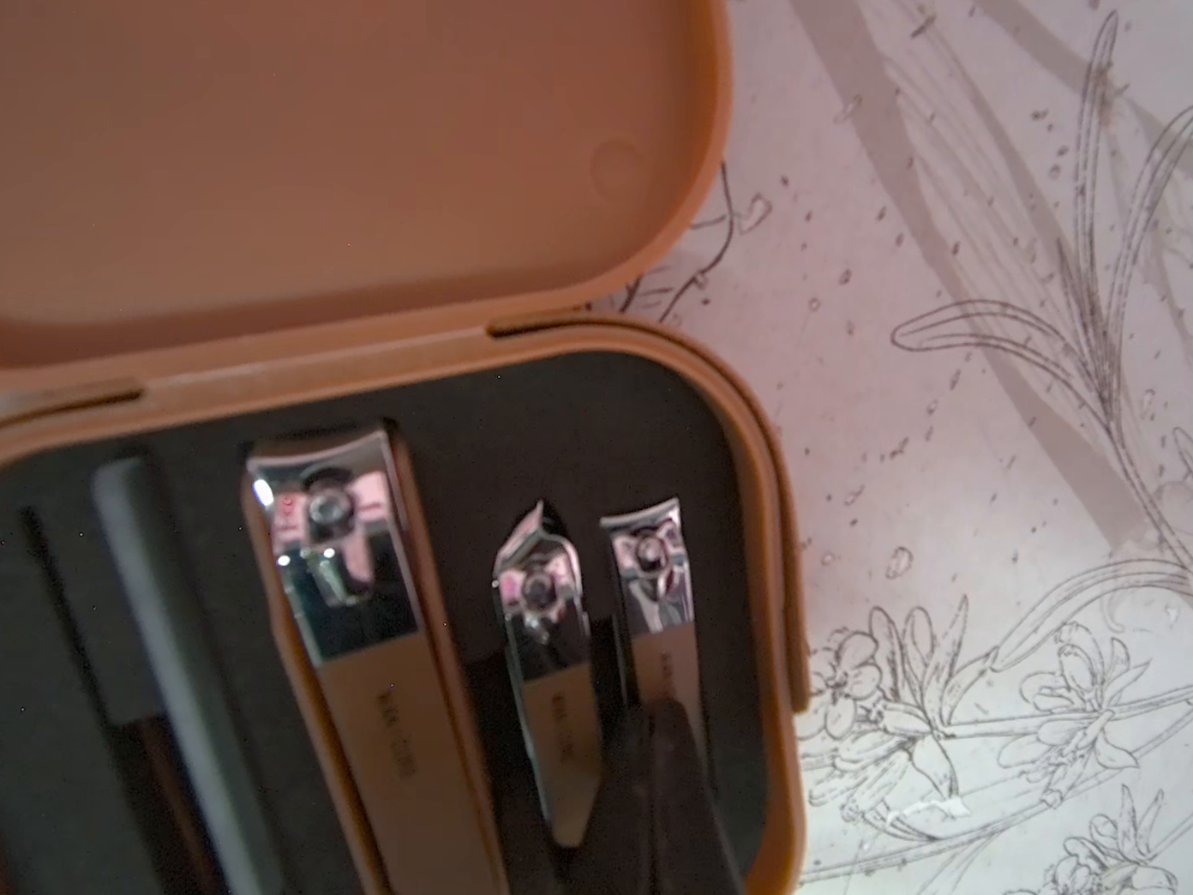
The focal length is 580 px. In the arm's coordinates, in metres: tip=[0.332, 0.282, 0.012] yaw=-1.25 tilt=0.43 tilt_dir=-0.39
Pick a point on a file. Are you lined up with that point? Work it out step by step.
File: pixel (152, 585)
Where the gripper would land: (638, 704)
Error right in the picture ≈ -0.065 m
Error up in the picture ≈ 0.034 m
Picture right, in the arm's axes = (cos(yaw), sin(yaw)) = (cos(-1.25), sin(-1.25)) = (0.315, -0.949)
Picture up, in the arm's axes = (-sin(yaw), cos(yaw)) = (0.949, 0.315)
Move = error right × picture right + error up × picture up = -0.065 × (0.315, -0.949) + 0.034 × (0.949, 0.315) = (0.012, 0.072) m
Goal = tip + move = (0.332, 0.282) + (0.012, 0.072) = (0.344, 0.354) m
Length of the move = √(0.012² + 0.072²) = 0.073 m
Lined up (within 0.02 m)? 0.073 ≥ 0.02, so no
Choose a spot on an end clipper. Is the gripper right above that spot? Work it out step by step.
End clipper: pixel (654, 585)
Where the gripper would land: (638, 704)
Error right in the picture ≈ -0.001 m
Error up in the picture ≈ 0.028 m
Picture right, in the arm's axes = (cos(yaw), sin(yaw)) = (cos(-1.25), sin(-1.25)) = (0.315, -0.949)
Picture up, in the arm's axes = (-sin(yaw), cos(yaw)) = (0.949, 0.315)
Move = error right × picture right + error up × picture up = -0.001 × (0.315, -0.949) + 0.028 × (0.949, 0.315) = (0.026, 0.010) m
Goal = tip + move = (0.332, 0.282) + (0.026, 0.010) = (0.358, 0.292) m
Length of the move = √(0.026² + 0.010²) = 0.028 m
Lined up (within 0.02 m)? 0.028 ≥ 0.02, so no
